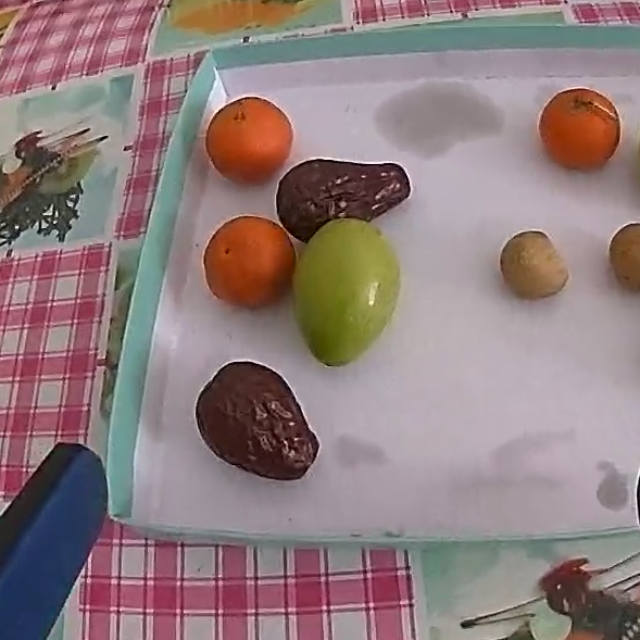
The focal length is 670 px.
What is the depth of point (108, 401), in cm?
25.5
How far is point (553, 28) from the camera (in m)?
0.304
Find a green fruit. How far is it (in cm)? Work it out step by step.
Location: (349, 268)
Opposite edges: (346, 218), (346, 363)
Size in pixels = 363 - 218 = 145 px
Actual size ~ 5.2 cm
Distance = focal length * actual size / size in pixels = 670 * 5.2 / 145 = 24.0 cm
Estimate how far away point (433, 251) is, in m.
0.274
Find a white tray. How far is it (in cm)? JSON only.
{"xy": [493, 416], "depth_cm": 23.3}
